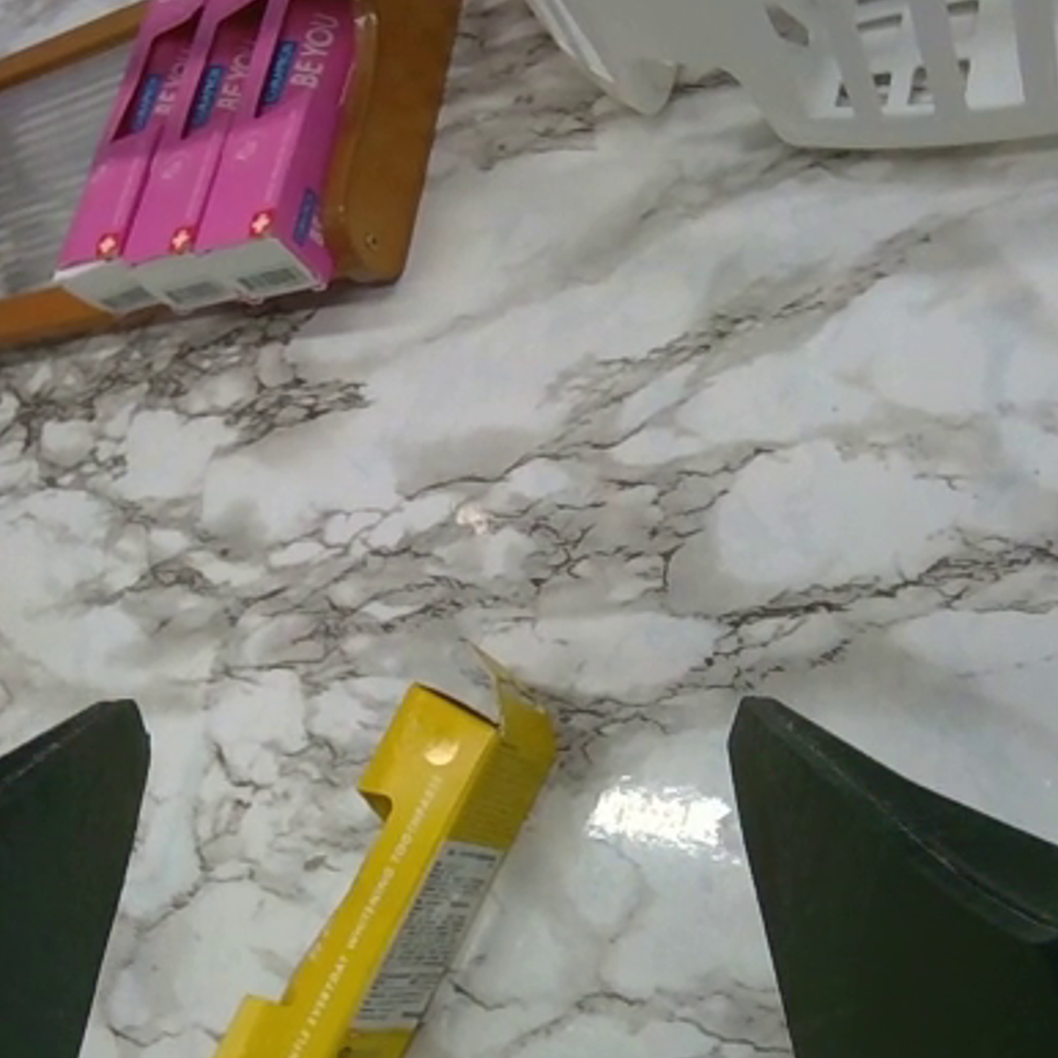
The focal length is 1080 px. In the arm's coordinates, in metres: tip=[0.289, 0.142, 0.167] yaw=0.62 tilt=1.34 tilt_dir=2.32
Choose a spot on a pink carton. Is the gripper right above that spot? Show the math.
Pink carton: at (89, 264)
Spot straight below the gripper: (749, 885)
Gap right in the picture ~ -0.208 m
Gap up in the picture ~ 0.239 m
Picture right, in the arm's axes = (cos(yaw), sin(yaw)) = (cos(0.62), sin(0.62)) = (0.814, 0.581)
Picture up, in the arm's axes = (-sin(yaw), cos(yaw)) = (-0.581, 0.814)
Move = gap right * picture right + gap up * picture up = -0.208 * (0.814, 0.581) + 0.239 * (-0.581, 0.814) = (-0.308, 0.074) m
New position = tip + move = (0.289, 0.142) + (-0.308, 0.074) = (-0.019, 0.216) m
Length of the move = sqrt((-0.308)**2 + 0.074**2) = 0.317 m
Lined up (within 0.02 m)? 0.317 >= 0.02, so no
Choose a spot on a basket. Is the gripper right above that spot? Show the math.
Basket: at (848, 58)
Spot straight below the gripper: (749, 885)
Gap right in the picture ~ 0.066 m
Gap up in the picture ~ 0.192 m
Picture right, in the arm's axes = (cos(yaw), sin(yaw)) = (cos(0.62), sin(0.62)) = (0.814, 0.581)
Picture up, in the arm's axes = (-sin(yaw), cos(yaw)) = (-0.581, 0.814)
Move = gap right * picture right + gap up * picture up = 0.066 * (0.814, 0.581) + 0.192 * (-0.581, 0.814) = (-0.058, 0.195) m
New position = tip + move = (0.289, 0.142) + (-0.058, 0.195) = (0.231, 0.337) m
Length of the move = sqrt((-0.058)**2 + 0.195**2) = 0.203 m
Lined up (within 0.02 m)? 0.203 >= 0.02, so no
